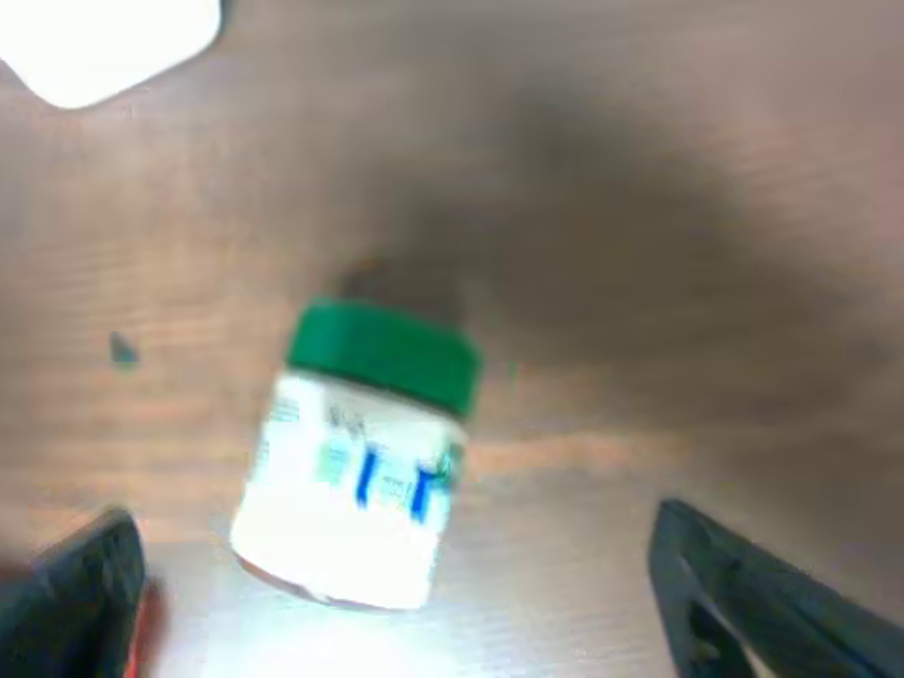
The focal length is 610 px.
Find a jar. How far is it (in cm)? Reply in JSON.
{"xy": [341, 516], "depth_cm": 17.7}
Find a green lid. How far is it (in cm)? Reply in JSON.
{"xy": [362, 341], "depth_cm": 19.0}
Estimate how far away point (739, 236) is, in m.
0.25
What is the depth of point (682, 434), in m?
0.24
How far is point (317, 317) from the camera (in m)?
0.20
